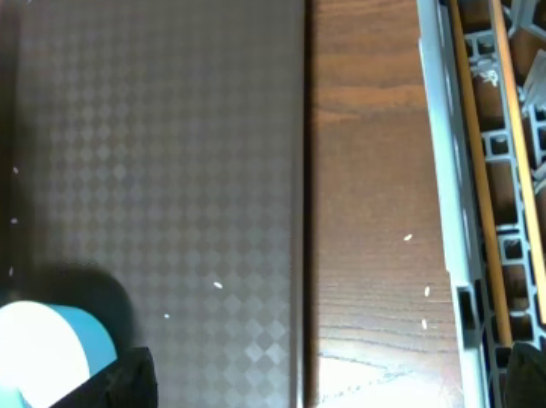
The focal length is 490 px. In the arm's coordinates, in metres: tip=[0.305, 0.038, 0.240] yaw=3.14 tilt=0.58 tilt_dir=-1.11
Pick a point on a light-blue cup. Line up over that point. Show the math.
Light-blue cup: at (43, 345)
Going straight down, the gripper lands at: (440, 289)
Gap right in the image ≈ -0.331 m
Gap up in the image ≈ -0.058 m
Image right, in the arm's axes = (cos(yaw), sin(yaw)) = (cos(3.14), sin(3.14)) = (-1.000, 0.002)
Image up, in the arm's axes = (-sin(yaw), cos(yaw)) = (-0.002, -1.000)
Move = gap right × image right + gap up × image up = -0.331 × (-1.000, 0.002) + (-0.058) × (-0.002, -1.000) = (0.331, 0.057) m
Target = tip + move = (0.305, 0.038) + (0.331, 0.057) = (0.636, 0.095) m
Distance to move = √(0.331² + 0.057²) = 0.336 m
Lined up to begin with (within 0.02 m)? 0.336 ≥ 0.02, so no
